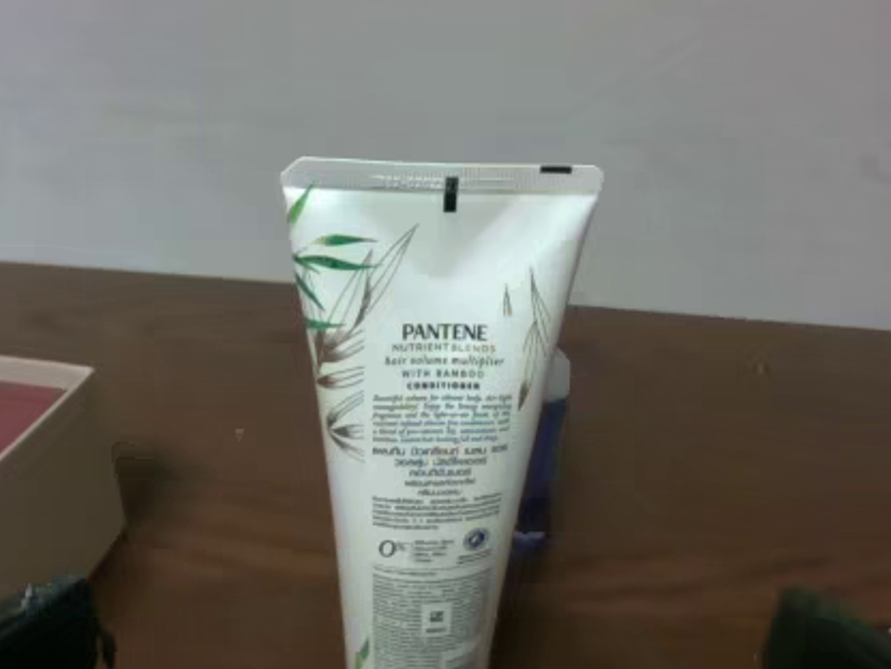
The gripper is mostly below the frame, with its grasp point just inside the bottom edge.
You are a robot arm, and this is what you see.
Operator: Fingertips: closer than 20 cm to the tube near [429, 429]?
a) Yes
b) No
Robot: a
